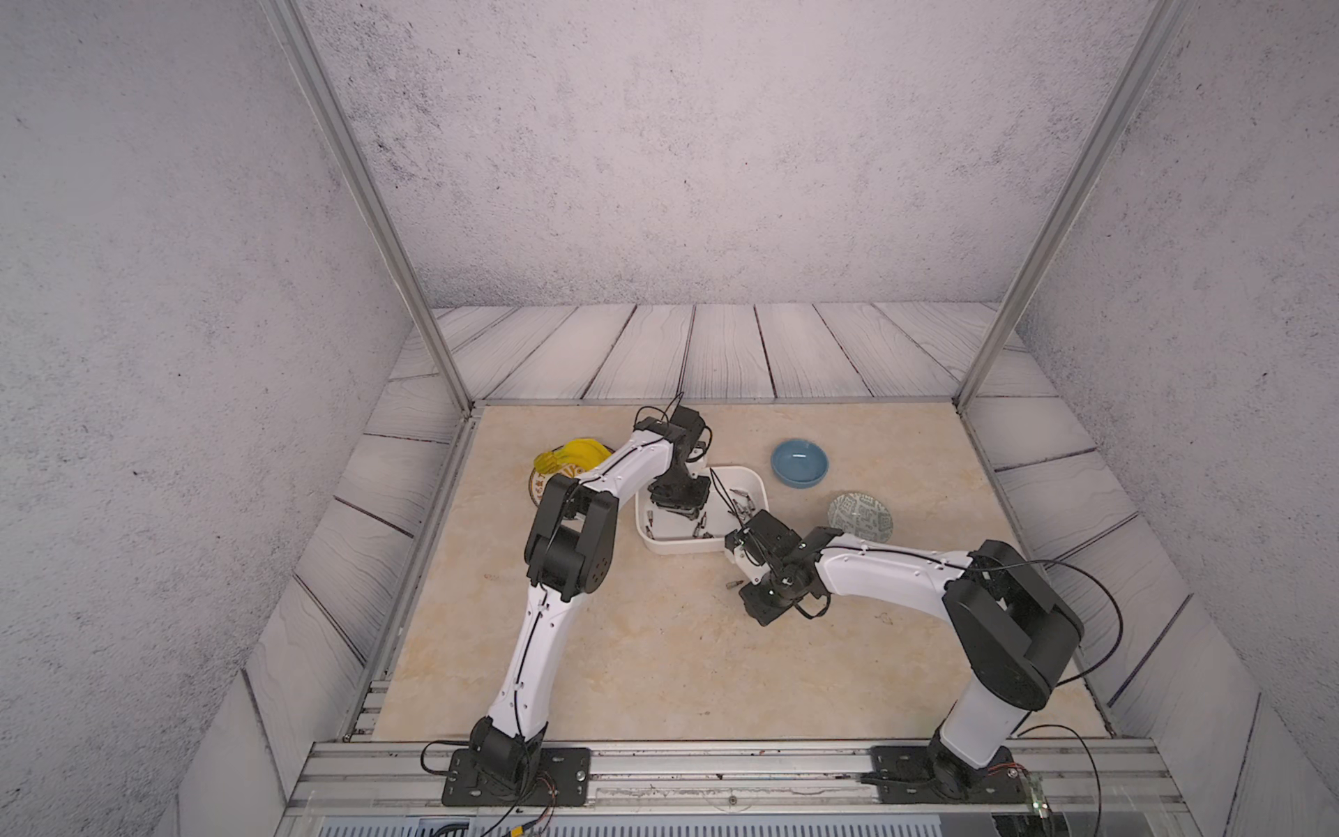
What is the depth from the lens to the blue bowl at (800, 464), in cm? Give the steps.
Real span ≈ 11.5 cm
Edge pixels: (772, 464), (828, 464)
Span in pixels = 828 - 772 = 56 px
Focal length ≈ 530 px
Distance = focal length · real span / span in pixels = 530 · 11.5 / 56 = 108.8 cm
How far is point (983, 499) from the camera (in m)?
1.062
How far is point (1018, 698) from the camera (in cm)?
47.1
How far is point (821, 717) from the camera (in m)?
0.805
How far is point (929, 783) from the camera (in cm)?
72.9
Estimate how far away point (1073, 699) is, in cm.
81.6
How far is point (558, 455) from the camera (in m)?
1.080
